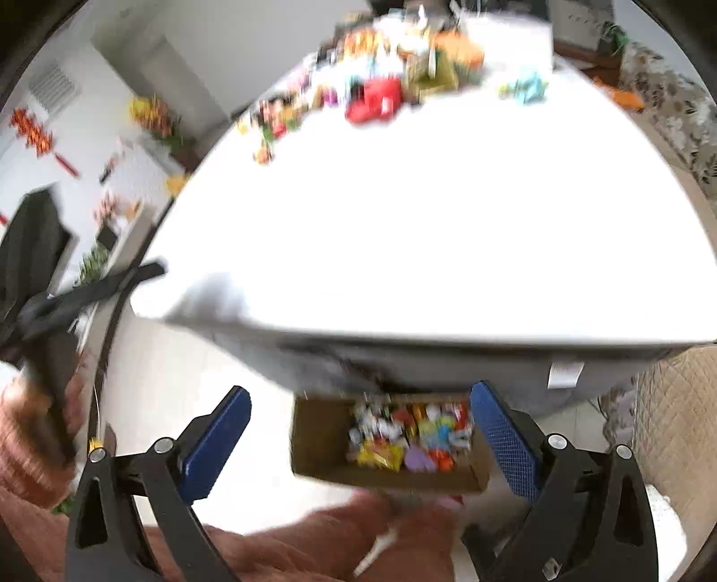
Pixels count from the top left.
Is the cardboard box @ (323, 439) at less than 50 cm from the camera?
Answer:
no
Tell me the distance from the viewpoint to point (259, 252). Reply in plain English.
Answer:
The estimated depth of point (259, 252) from the camera is 27.6 cm.
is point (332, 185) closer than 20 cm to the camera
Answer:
no
